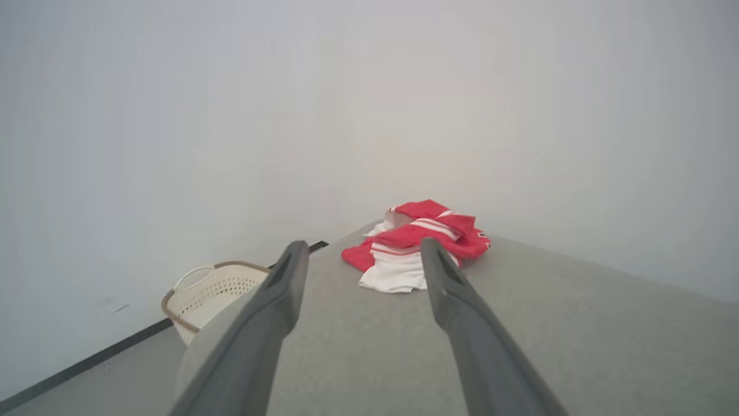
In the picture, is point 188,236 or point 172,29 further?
point 188,236

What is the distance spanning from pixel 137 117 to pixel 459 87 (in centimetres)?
71.7

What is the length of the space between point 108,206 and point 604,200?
41.22 inches

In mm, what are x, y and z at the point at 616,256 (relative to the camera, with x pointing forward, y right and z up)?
(597, 530, -124)

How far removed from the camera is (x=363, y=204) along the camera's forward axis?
3.054 ft

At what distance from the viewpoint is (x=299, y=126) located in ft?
3.010

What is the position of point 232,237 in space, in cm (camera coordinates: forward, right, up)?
(83.5, -39.6, -11.5)

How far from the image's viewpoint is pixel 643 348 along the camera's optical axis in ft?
0.918

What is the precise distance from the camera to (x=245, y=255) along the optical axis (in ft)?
2.906

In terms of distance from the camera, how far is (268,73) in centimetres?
79.4

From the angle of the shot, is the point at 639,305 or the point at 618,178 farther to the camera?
the point at 618,178

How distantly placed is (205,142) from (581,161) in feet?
2.823

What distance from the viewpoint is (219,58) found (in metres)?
0.689

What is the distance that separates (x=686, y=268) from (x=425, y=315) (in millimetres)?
594

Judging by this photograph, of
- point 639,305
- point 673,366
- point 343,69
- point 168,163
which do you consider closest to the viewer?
point 673,366

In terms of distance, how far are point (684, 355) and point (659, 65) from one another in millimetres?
487

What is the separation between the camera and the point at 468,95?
66.5cm

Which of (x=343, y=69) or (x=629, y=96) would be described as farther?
(x=343, y=69)

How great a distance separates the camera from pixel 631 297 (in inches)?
13.95

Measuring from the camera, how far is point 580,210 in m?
0.611

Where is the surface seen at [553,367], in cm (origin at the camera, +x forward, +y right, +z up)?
(26.9, 17.8, -16.3)

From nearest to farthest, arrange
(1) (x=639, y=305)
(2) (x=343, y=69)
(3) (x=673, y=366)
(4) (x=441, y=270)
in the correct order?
(4) (x=441, y=270), (3) (x=673, y=366), (1) (x=639, y=305), (2) (x=343, y=69)

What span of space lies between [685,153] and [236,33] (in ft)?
3.230
